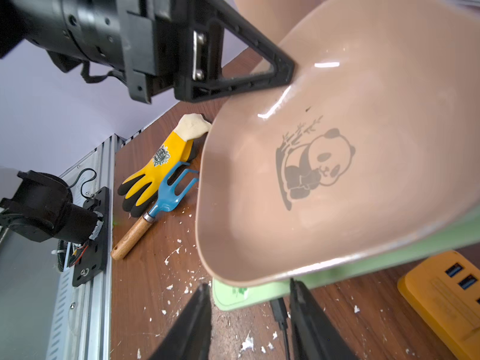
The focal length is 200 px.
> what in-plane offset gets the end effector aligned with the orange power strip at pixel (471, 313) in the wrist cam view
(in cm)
right: 16.0, then down: 5.4
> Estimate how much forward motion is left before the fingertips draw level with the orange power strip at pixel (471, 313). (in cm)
2.7
